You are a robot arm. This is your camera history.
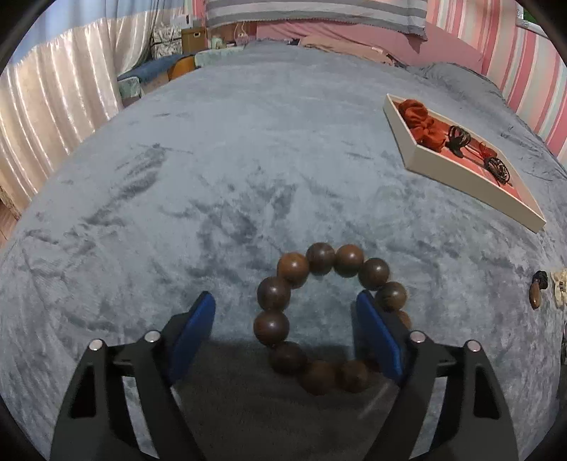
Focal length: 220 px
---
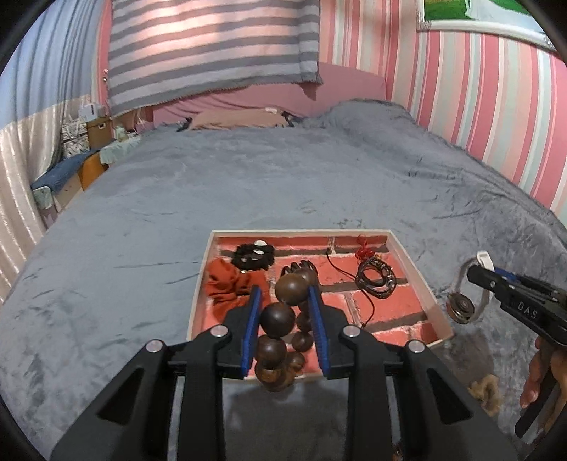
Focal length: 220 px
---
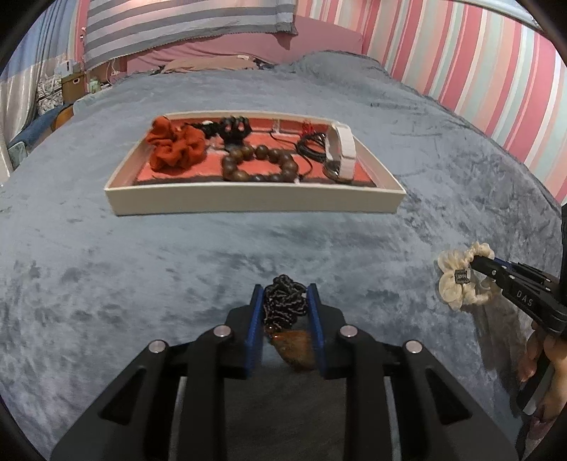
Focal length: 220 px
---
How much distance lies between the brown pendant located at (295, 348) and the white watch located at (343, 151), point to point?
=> 22.9 centimetres
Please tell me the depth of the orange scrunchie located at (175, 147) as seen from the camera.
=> 22.0 centimetres
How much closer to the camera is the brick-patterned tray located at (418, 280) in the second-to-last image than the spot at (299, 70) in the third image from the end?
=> 19.3 centimetres
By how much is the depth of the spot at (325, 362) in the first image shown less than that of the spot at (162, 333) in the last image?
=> 2.1 centimetres
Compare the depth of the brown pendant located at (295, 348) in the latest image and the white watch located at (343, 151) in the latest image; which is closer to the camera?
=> the brown pendant
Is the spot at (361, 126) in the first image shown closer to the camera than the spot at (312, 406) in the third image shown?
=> no
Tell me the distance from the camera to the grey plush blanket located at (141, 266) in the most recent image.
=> 14.7 centimetres
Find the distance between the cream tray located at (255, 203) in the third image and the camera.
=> 20.1 centimetres
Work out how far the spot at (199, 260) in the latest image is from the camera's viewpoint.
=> 16.1 centimetres
